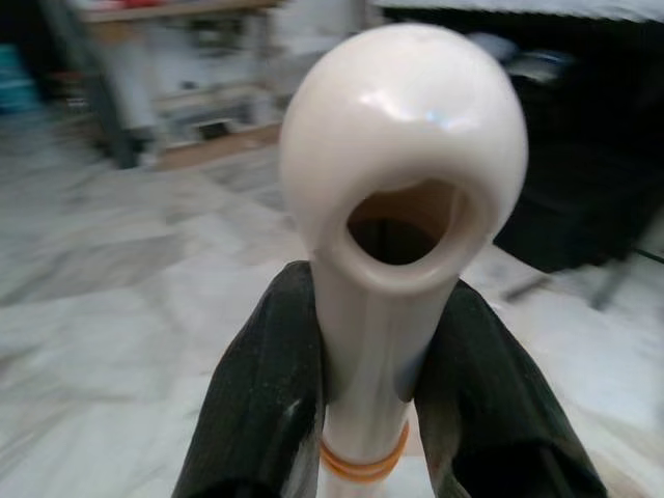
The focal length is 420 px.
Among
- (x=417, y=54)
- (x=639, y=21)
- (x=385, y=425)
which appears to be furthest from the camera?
(x=639, y=21)

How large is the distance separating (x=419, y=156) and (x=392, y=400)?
47 millimetres

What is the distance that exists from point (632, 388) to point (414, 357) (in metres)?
1.096

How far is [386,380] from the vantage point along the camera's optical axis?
0.075m

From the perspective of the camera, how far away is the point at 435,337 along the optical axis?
0.250ft

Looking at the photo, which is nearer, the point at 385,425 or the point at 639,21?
the point at 385,425

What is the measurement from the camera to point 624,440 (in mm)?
851

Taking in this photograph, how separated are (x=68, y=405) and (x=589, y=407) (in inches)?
44.86

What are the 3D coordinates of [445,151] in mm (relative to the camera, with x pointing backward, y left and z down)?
(-68, -18, -15)

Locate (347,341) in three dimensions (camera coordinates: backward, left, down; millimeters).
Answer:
(-68, -2, 15)

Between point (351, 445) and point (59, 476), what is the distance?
100.6 cm

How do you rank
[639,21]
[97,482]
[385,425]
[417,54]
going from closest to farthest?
[417,54] < [385,425] < [97,482] < [639,21]

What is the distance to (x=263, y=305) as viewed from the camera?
0.080 m

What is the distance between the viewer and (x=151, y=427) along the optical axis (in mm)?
894

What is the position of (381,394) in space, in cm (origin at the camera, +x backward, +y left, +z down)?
(-7.9, -0.8, 2.8)

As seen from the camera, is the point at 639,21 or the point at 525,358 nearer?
the point at 525,358

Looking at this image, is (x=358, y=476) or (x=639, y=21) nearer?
(x=358, y=476)

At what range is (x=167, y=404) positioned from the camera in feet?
3.069

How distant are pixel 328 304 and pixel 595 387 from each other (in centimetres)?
107.3

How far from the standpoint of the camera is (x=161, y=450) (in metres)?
0.857

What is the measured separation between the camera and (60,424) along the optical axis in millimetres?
910

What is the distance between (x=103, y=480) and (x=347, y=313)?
0.990 m

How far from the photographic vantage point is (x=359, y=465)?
0.100 metres
